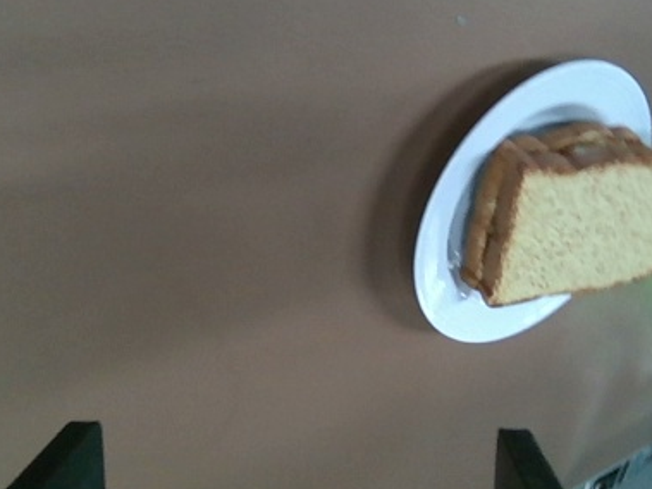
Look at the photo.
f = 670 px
Operator: Which side of the fingers is the plate @ column 451, row 293 on, and how far over? Measure in cm. Digits only. Count right as positive.
Robot: 8.6
Operator: What is the current distance between the fingertips and the slice @ column 596, row 221? Measure in cm. Digits only.
Robot: 32.6
